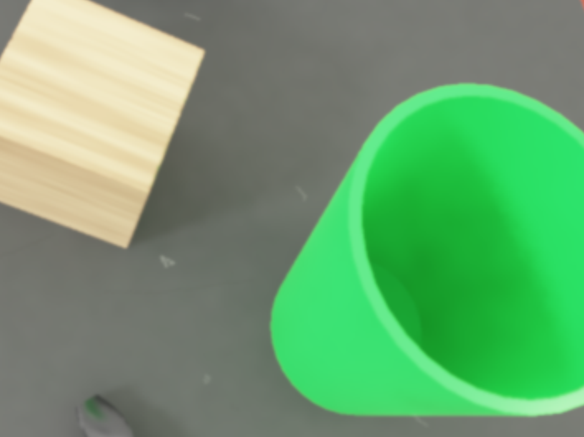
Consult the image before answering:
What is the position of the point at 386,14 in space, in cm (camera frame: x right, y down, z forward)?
(3.9, -8.5, 32.9)

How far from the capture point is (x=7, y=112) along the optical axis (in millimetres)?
212

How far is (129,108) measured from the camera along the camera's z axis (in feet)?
0.73

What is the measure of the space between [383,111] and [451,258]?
0.256 feet

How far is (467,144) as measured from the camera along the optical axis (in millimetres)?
218

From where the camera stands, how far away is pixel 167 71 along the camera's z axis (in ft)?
0.76

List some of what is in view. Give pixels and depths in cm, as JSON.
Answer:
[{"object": "block", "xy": [80, 114], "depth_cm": 21.8}, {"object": "cup", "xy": [467, 267], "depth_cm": 25.4}]

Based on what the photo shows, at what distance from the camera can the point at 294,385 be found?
262 mm

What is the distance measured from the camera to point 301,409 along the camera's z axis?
0.26 metres

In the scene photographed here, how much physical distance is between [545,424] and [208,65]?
0.18 m

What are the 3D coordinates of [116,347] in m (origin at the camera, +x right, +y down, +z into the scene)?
(-0.055, 0.040, 0.249)

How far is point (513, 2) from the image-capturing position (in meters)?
0.35

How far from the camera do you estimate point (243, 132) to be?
0.947 feet
